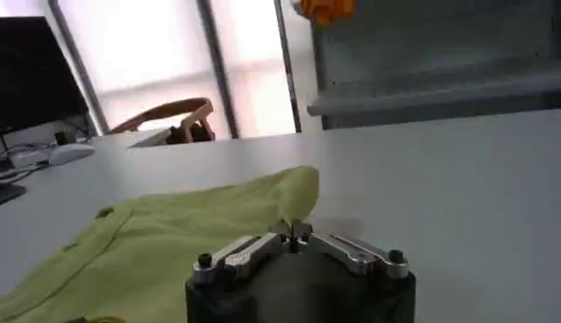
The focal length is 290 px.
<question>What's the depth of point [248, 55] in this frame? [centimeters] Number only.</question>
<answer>173.6</answer>
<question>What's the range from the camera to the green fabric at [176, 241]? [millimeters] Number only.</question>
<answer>262</answer>
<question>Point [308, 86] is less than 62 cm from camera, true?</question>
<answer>No.</answer>
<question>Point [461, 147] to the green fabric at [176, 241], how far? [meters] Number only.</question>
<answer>0.367</answer>
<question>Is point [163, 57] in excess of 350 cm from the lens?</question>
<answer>No.</answer>
